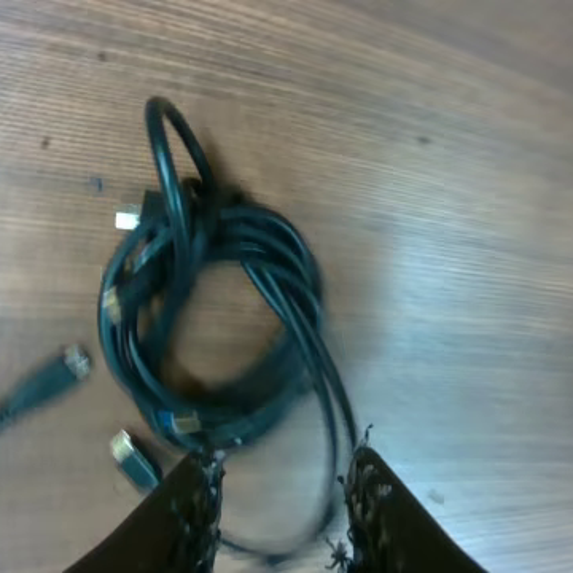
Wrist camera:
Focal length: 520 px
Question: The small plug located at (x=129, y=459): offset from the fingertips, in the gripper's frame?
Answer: Left 0.075 metres, then down 0.105 metres, then forward 0.110 metres.

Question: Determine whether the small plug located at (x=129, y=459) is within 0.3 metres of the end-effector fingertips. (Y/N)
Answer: Y.

